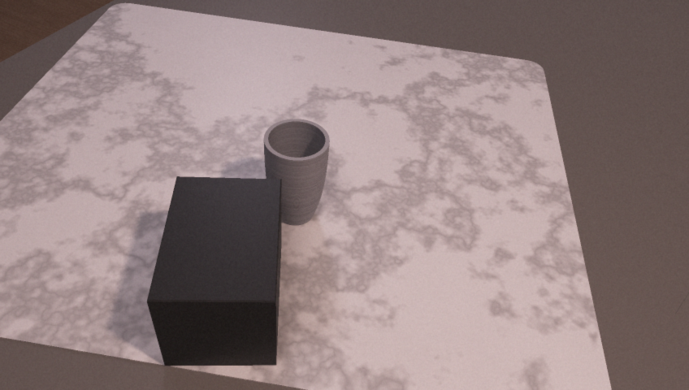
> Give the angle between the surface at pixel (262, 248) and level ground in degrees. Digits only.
0
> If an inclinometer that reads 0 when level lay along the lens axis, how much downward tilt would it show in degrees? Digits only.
44
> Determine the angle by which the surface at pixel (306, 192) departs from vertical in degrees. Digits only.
4
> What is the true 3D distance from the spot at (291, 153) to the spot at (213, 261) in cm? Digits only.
13.7
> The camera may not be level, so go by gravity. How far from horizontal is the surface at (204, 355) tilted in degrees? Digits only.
90
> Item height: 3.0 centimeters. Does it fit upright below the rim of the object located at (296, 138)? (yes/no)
Yes
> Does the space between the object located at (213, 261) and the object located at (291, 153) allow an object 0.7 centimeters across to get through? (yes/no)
Yes
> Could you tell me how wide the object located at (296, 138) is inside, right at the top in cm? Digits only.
4.1
